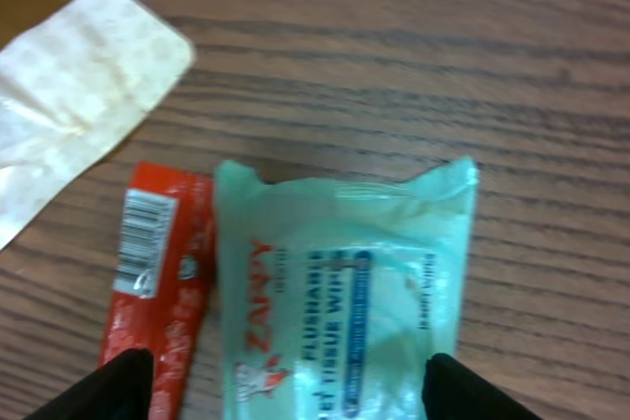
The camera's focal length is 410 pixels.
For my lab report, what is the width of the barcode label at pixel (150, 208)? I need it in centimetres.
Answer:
I'd estimate 1.4 centimetres.
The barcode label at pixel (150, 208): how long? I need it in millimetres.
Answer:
I'd guess 32 millimetres.
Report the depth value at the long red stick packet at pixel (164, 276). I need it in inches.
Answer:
5.1 inches from the camera.
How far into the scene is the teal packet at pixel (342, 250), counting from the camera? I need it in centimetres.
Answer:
Around 10.9 centimetres.
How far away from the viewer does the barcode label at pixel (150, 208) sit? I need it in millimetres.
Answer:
That's 130 millimetres.
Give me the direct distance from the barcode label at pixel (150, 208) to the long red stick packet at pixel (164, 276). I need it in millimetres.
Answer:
Just about 22 millimetres.
